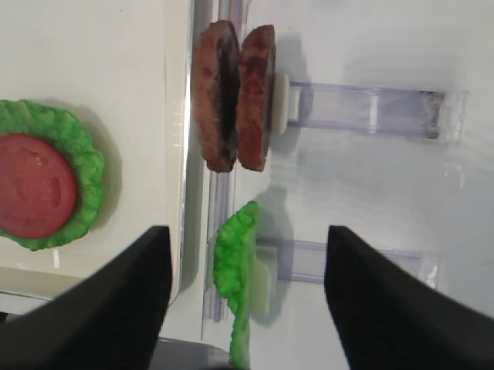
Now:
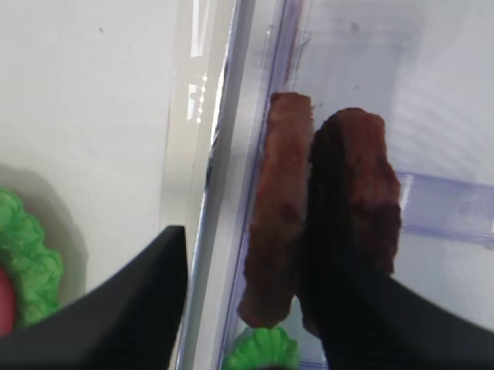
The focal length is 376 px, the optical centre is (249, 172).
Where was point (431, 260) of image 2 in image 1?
[364, 153]
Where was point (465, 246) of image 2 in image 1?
[389, 139]
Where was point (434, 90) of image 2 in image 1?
[344, 22]
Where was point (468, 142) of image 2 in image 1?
[376, 57]
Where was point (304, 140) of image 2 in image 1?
[215, 33]
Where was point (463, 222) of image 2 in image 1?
[384, 120]
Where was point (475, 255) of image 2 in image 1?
[398, 146]
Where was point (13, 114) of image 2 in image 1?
[73, 69]
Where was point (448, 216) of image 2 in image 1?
[371, 116]
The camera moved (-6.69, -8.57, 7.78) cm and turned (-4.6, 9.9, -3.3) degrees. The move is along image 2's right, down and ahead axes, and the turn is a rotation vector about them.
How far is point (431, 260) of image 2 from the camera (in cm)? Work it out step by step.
In image 1: (364, 153)
Lens distortion: small
Corrected for the turn = (364, 153) rotated by (4.6, -9.9, 3.3) degrees = (298, 128)
Shift in x = 298 − 431 = -133 px
Pixels from centre = 298 − 249 = 49 px
Depth = (focal length × move right − pixels from centre × move ahead) / shift = (376 × (-6.69) − 49 × 7.78) / (-133) = (-2515.44 − 381.22) / (-133) = -2896.66 / (-133) = 21.8 cm
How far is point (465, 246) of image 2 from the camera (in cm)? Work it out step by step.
In image 1: (389, 139)
Lens distortion: small
Corrected for the turn = (389, 139) rotated by (4.6, -9.9, 3.3) degrees = (322, 117)
Shift in x = 322 − 465 = -143 px
Pixels from centre = 322 − 249 = 73 px
Depth = (focal length × move right − pixels from centre × move ahead) / shift = (376 × (-6.69) − 73 × 7.78) / (-143) = (-2515.44 − 567.94) / (-143) = -3083.38 / (-143) = 21.6 cm
